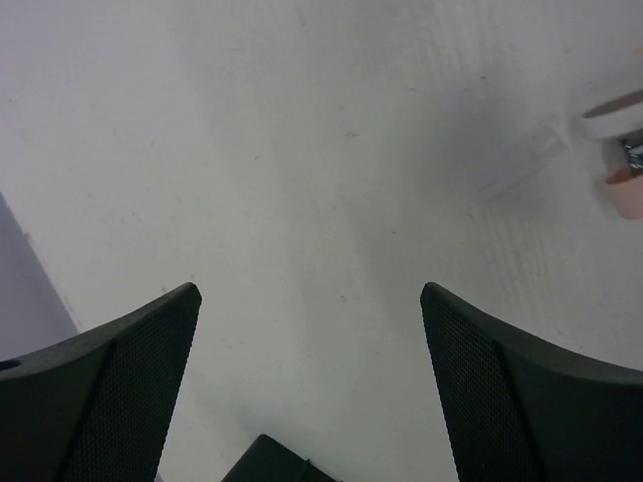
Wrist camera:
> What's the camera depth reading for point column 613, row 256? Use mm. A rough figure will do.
166 millimetres.
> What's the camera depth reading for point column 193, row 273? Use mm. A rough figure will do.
309 millimetres.
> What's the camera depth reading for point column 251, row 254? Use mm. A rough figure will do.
269 millimetres.
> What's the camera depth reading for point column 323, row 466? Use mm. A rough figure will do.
332 millimetres.
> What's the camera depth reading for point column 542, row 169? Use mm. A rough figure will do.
165 millimetres.
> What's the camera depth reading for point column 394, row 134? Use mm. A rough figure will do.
189 millimetres.
